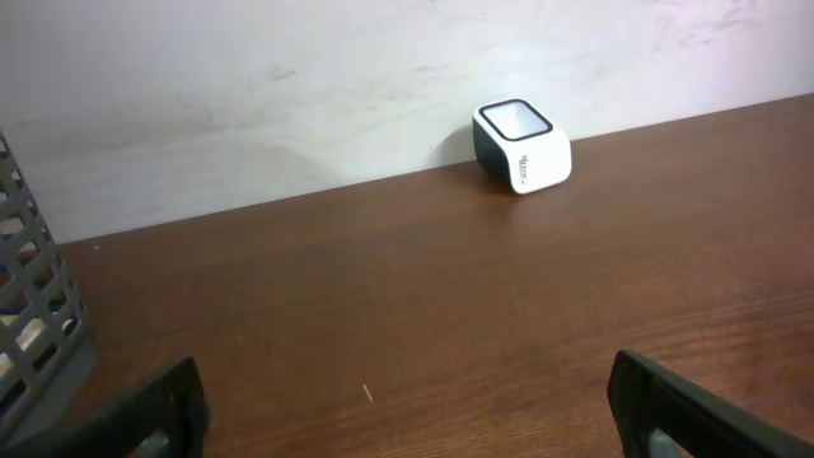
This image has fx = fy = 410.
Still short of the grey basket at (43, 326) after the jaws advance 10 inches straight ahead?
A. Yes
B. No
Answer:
B. No
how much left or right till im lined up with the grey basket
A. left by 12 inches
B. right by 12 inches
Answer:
A. left by 12 inches
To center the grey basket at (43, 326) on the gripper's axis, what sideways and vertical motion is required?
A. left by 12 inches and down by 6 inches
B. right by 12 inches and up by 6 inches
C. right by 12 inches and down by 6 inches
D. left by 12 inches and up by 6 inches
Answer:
A. left by 12 inches and down by 6 inches
